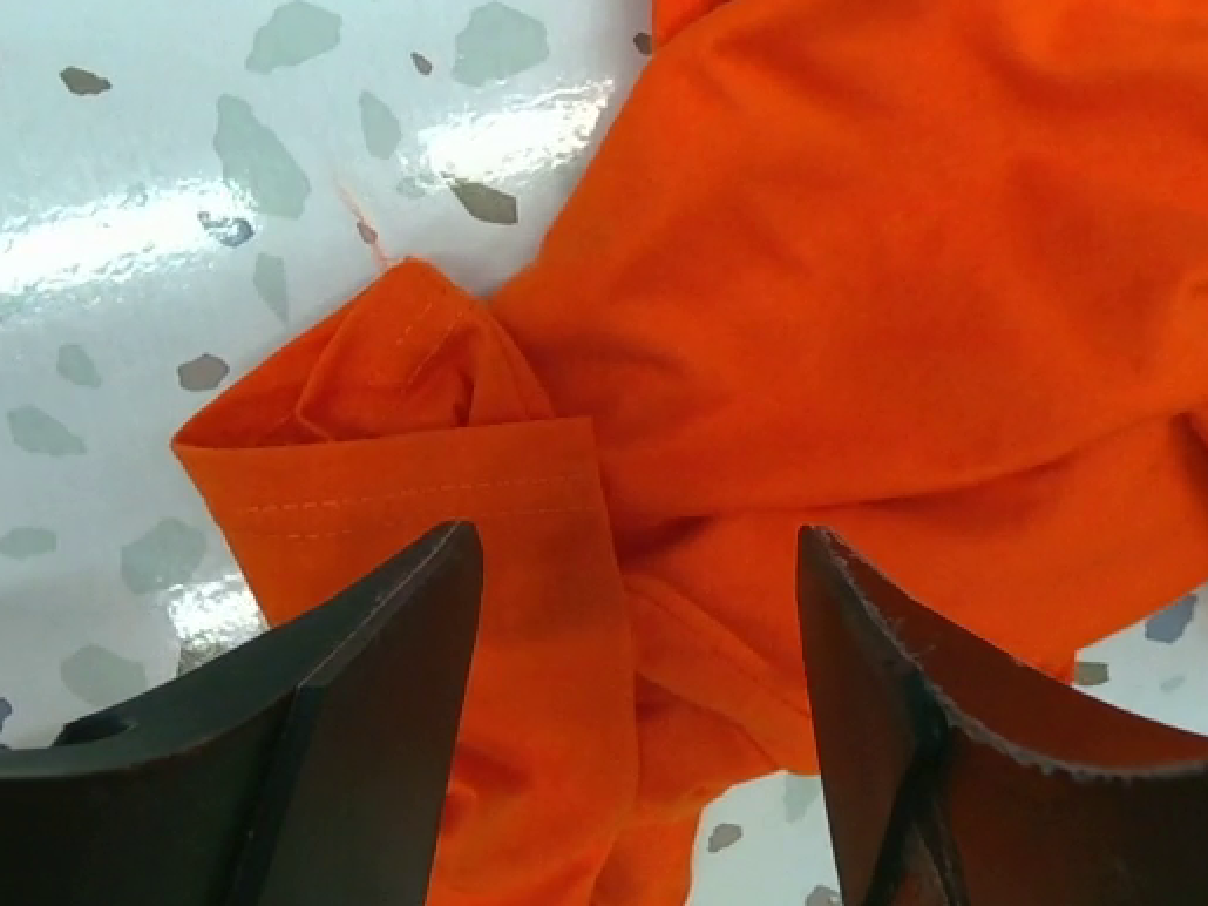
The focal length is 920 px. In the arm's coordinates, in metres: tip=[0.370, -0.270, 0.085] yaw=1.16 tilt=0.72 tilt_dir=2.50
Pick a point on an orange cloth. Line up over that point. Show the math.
Orange cloth: pixel (625, 597)
Spot straight below the gripper: (604, 481)
Error right in the image ≈ 0.004 m
Error up in the image ≈ -0.023 m
Image right, in the arm's axes = (cos(yaw), sin(yaw)) = (cos(1.16), sin(1.16)) = (0.399, 0.917)
Image up, in the arm's axes = (-sin(yaw), cos(yaw)) = (-0.917, 0.399)
Move = error right × image right + error up × image up = 0.004 × (0.399, 0.917) + (-0.023) × (-0.917, 0.399) = (0.023, -0.006) m
Target = tip + move = (0.370, -0.270) + (0.023, -0.006) = (0.393, -0.276) m
Distance to move = √(0.023² + (-0.006)²) = 0.024 m
Lined up already (within 0.02 m)? 0.024 ≥ 0.02, so no
